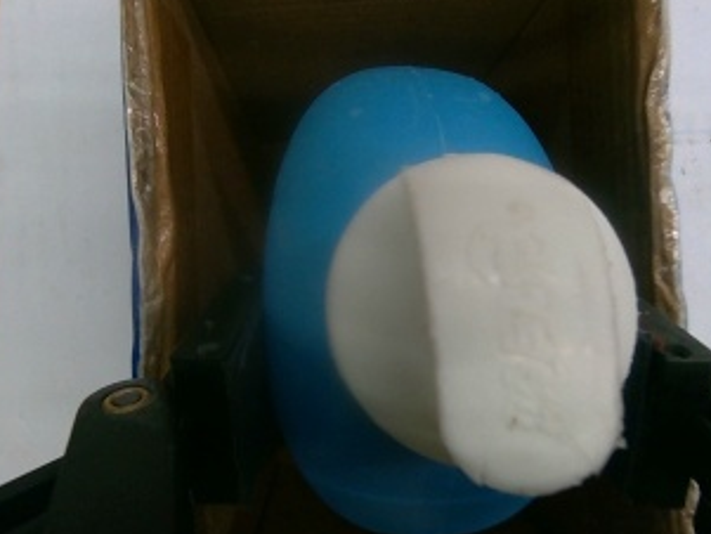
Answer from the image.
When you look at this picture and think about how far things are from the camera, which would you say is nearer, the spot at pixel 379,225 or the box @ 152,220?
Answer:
The nearer to the camera, of the spot at pixel 379,225 and the box @ 152,220, is the spot at pixel 379,225.
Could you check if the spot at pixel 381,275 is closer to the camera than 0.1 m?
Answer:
Yep
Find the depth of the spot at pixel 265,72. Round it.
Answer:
Seen from the camera, the spot at pixel 265,72 lies at a depth of 0.16 m.
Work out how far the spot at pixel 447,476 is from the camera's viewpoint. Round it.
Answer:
The estimated depth of the spot at pixel 447,476 from the camera is 0.08 m.
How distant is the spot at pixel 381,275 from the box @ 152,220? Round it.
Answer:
Going straight from the box @ 152,220 to the spot at pixel 381,275 covers 0.05 m.
